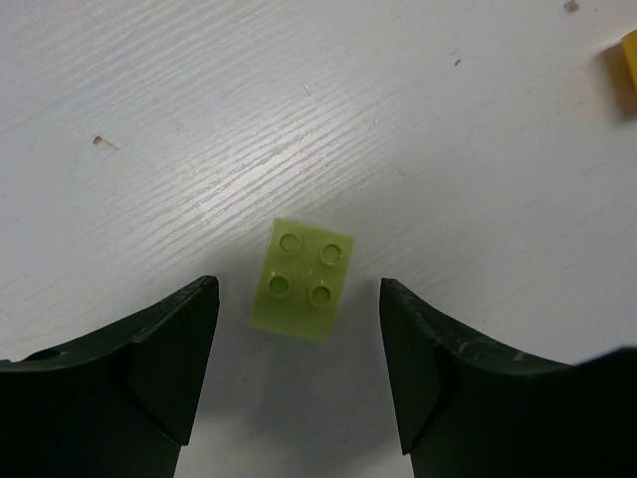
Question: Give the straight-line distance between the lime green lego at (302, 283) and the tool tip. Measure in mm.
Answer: 4 millimeters.

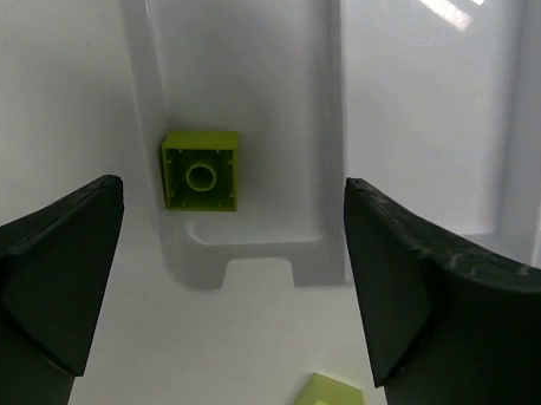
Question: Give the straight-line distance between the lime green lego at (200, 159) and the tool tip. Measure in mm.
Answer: 54 millimeters.

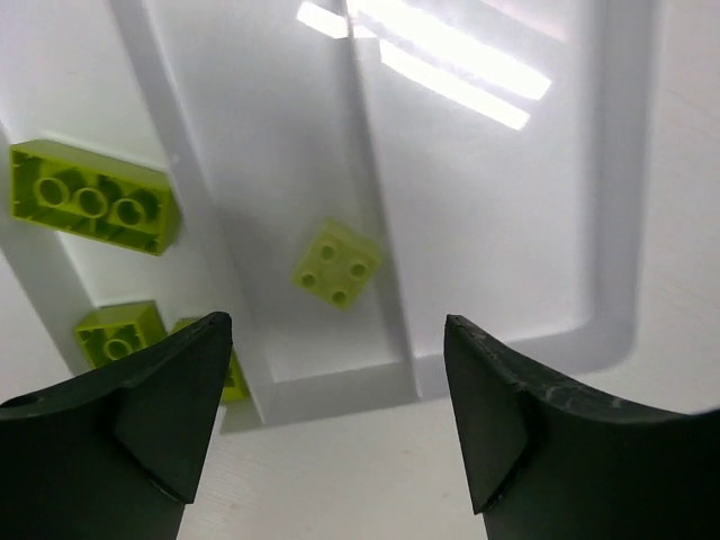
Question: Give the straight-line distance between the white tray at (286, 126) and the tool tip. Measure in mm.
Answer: 95 millimeters.

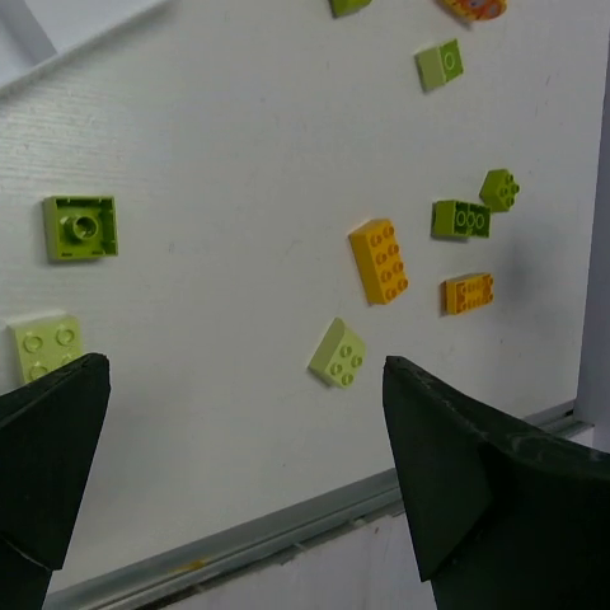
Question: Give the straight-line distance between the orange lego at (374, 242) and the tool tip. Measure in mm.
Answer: 269 millimeters.

